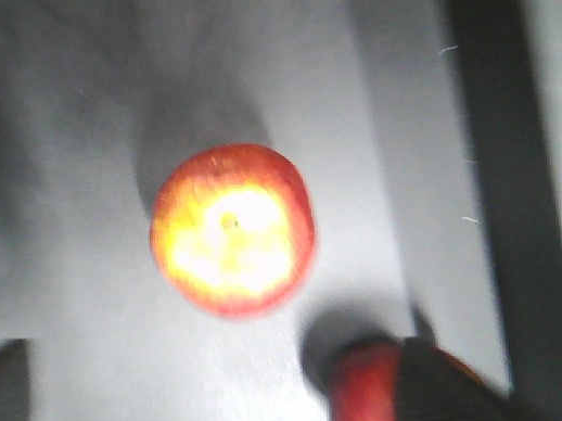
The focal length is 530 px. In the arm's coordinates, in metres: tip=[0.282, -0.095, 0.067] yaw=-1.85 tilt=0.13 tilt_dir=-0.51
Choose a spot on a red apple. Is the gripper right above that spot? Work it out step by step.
Red apple: pixel (232, 229)
Spot straight below the gripper: (213, 272)
Gap right in the image ≈ 0.007 m
Gap up in the image ≈ 0.016 m
Image right, in the arm's axes = (cos(yaw), sin(yaw)) = (cos(-1.85), sin(-1.85)) = (-0.276, -0.961)
Image up, in the arm's axes = (-sin(yaw), cos(yaw)) = (0.961, -0.276)
Move = gap right · image right + gap up · image up = 0.007 · (-0.276, -0.961) + 0.016 · (0.961, -0.276) = (0.013, -0.011) m
Target = tip + move = (0.282, -0.095) + (0.013, -0.011) = (0.295, -0.106) m
Length of the move = √(0.013² + (-0.011)²) = 0.017 m
Lined up (within 0.02 m)? 0.017 < 0.02, so yes
